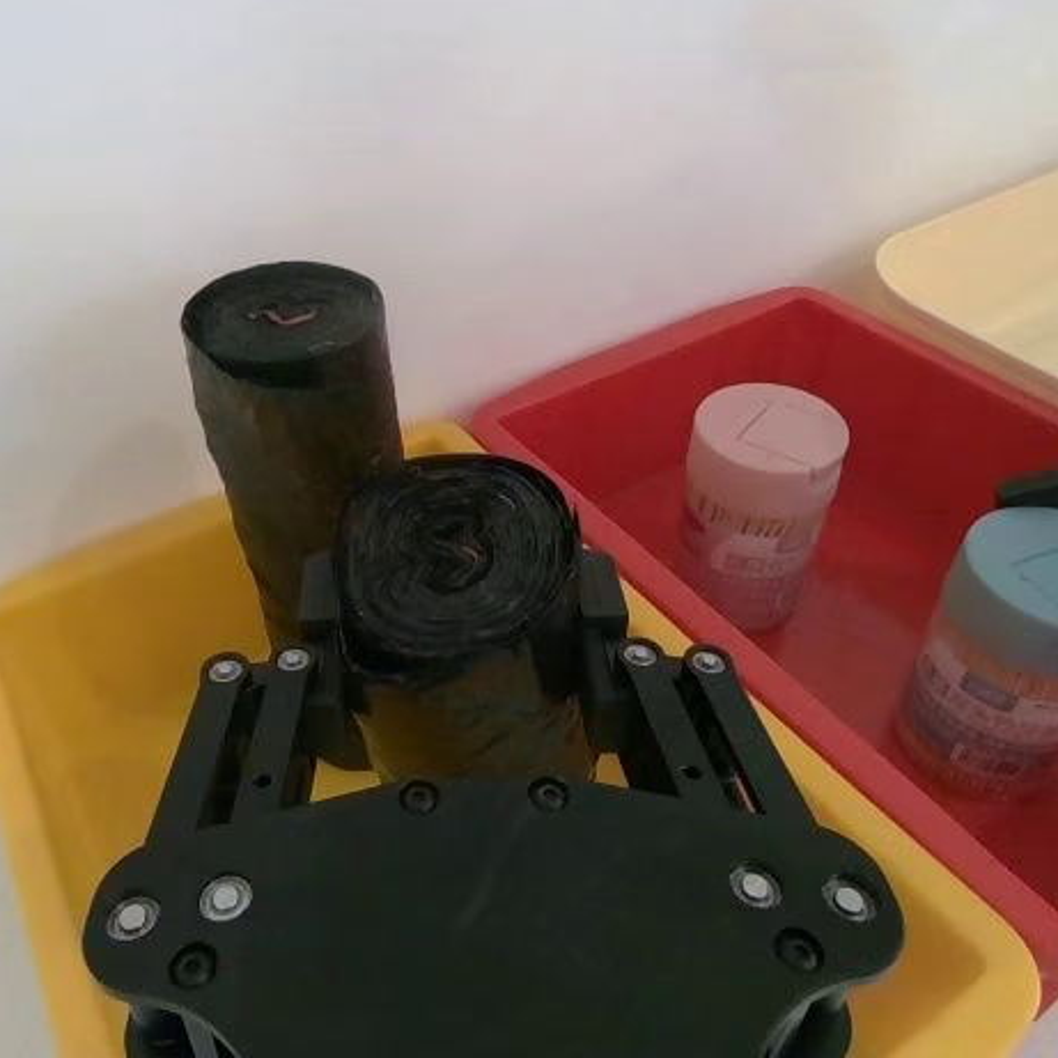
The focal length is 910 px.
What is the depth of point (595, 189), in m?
0.326
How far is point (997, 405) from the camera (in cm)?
33.6
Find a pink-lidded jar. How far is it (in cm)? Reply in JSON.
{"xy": [769, 444], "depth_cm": 30.1}
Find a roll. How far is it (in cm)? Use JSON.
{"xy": [285, 336], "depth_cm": 20.6}
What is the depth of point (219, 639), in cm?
31.7
